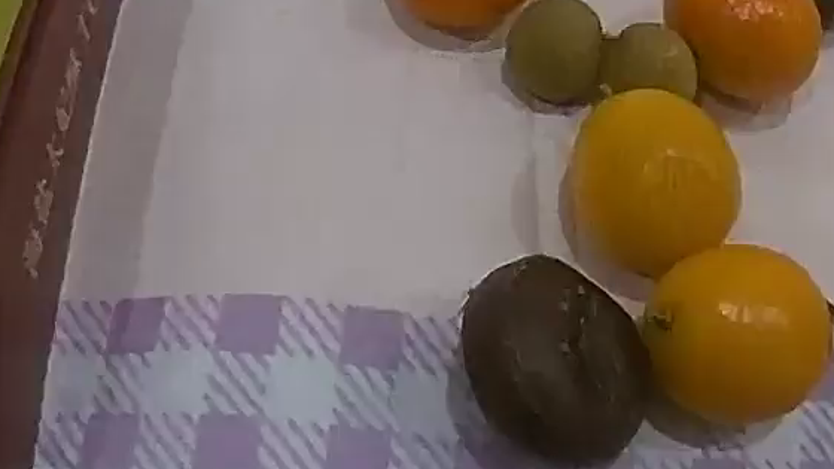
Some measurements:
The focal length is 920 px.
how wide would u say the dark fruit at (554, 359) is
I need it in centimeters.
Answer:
4.0cm
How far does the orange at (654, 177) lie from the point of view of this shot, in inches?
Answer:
6.9in
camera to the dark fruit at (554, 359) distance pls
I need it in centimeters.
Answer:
15.9cm
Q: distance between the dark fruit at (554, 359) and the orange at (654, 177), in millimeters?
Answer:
46mm
